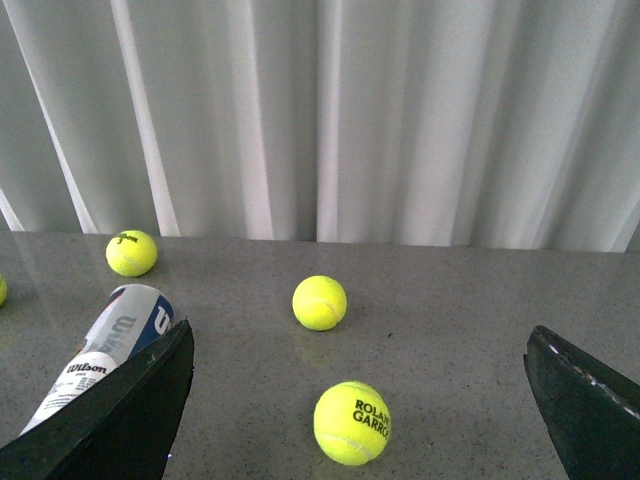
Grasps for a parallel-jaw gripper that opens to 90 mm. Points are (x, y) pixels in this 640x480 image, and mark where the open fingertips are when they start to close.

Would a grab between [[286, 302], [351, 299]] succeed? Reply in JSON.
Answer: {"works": true}

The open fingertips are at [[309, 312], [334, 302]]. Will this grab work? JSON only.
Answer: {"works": false, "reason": "too_narrow"}

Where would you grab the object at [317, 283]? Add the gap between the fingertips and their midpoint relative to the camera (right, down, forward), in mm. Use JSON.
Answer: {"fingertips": [[286, 306], [353, 302]], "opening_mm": 85, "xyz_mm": [0, 76, 504]}

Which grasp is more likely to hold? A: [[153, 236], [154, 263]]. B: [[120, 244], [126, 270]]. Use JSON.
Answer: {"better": "B", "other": "slips"}

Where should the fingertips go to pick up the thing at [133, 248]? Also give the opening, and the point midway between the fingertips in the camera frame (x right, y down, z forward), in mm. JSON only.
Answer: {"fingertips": [[102, 259], [160, 247]], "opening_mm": 82, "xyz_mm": [-287, 13, 605]}

